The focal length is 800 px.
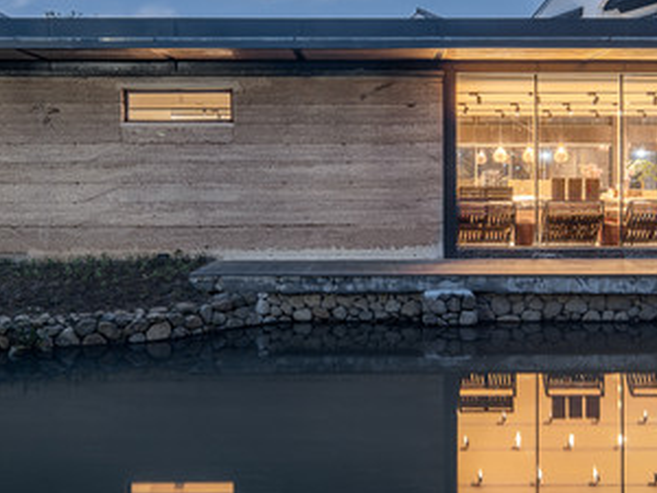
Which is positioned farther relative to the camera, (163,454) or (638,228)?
(638,228)

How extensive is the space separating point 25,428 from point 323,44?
6378mm

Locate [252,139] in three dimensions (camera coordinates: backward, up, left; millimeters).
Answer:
(-11536, 1590, 1135)

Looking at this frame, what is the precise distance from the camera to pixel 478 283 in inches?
391

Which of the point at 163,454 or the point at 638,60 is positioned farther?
the point at 638,60

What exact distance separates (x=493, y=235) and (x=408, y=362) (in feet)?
16.2

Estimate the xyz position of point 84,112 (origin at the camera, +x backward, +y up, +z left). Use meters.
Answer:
(-11.21, 1.96, 3.58)

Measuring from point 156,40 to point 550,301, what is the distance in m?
5.88

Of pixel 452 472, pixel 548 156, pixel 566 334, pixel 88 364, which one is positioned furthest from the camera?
pixel 548 156

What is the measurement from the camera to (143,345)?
8526mm

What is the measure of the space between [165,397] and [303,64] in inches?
249

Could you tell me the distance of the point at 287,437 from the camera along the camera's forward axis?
5665mm

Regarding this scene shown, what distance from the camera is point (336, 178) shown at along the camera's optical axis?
11.7 meters

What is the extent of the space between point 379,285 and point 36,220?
515 centimetres

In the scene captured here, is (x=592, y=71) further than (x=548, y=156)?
No

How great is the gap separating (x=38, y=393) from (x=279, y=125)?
6.02 meters

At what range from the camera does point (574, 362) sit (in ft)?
26.3

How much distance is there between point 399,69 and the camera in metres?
11.6

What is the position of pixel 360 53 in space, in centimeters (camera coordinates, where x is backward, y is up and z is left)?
(-1071, 262, -40)

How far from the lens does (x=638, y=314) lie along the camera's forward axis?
10088mm

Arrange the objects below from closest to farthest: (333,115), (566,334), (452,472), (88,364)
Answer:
(452,472), (88,364), (566,334), (333,115)

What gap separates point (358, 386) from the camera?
705cm

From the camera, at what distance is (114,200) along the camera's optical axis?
1135 centimetres
